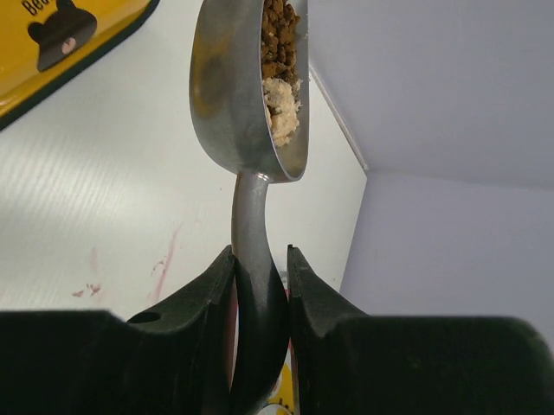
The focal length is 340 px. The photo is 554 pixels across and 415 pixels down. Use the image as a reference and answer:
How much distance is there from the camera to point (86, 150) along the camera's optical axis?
0.921 feet

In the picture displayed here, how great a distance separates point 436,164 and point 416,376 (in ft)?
3.248

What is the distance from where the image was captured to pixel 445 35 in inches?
19.33

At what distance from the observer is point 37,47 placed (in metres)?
0.202

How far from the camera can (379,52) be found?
0.560 meters

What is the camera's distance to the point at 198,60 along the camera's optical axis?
129 millimetres

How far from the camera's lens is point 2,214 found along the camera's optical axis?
0.775ft

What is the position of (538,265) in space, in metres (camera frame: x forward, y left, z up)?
(0.843, -0.653, -0.137)

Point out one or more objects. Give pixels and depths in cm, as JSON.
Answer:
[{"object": "smooth steel scoop", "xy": [247, 95], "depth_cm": 12.2}]

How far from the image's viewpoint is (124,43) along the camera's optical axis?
29.5 centimetres

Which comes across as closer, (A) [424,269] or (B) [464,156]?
(B) [464,156]

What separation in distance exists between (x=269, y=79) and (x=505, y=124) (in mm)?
675

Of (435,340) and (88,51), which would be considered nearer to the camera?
(435,340)

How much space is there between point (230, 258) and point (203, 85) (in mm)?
67

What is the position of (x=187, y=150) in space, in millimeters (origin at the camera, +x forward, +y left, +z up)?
(381, 103, 68)

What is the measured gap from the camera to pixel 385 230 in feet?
3.385

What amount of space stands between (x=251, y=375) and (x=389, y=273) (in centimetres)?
95.6

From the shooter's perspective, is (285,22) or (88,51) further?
(88,51)
